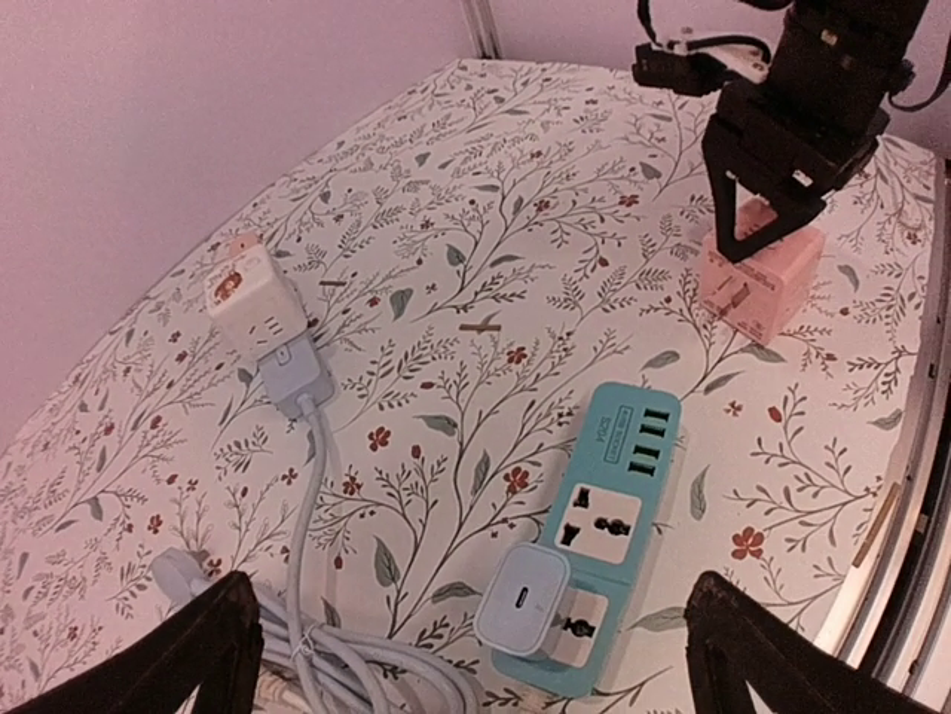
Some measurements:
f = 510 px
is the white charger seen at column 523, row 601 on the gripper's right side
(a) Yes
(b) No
a
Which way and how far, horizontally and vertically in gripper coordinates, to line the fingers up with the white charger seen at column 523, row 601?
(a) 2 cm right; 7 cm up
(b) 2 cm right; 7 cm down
b
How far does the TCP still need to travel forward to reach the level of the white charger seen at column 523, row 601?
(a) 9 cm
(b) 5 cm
b
